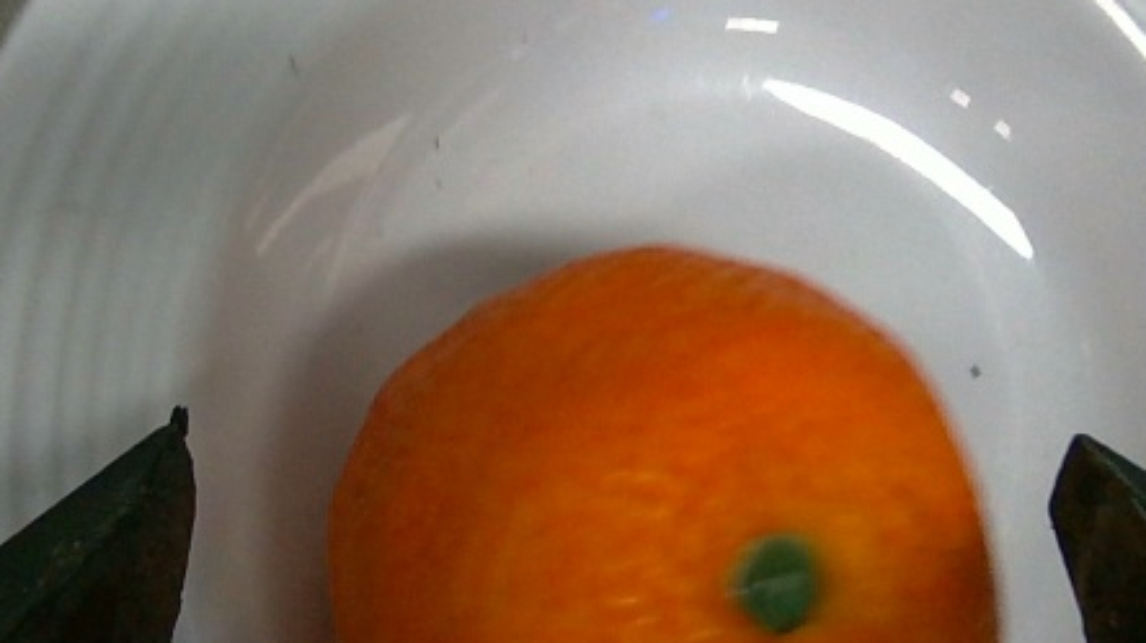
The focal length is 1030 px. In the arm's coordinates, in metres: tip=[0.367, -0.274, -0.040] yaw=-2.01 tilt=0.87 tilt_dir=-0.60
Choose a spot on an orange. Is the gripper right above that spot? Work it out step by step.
Orange: pixel (664, 590)
Going straight down, the gripper lands at: (621, 471)
Offset right in the picture ~ -0.001 m
Offset up in the picture ~ -0.012 m
Picture right, in the arm's axes = (cos(yaw), sin(yaw)) = (cos(-2.01), sin(-2.01)) = (-0.425, -0.905)
Picture up, in the arm's axes = (-sin(yaw), cos(yaw)) = (0.905, -0.425)
Move = offset right * picture right + offset up * picture up = -0.001 * (-0.425, -0.905) + (-0.012) * (0.905, -0.425) = (-0.010, 0.006) m
Target = tip + move = (0.367, -0.274) + (-0.010, 0.006) = (0.357, -0.268) m
Length of the move = sqrt((-0.010)**2 + 0.006**2) = 0.012 m
Lined up (within 0.02 m)? 0.012 < 0.02, so yes
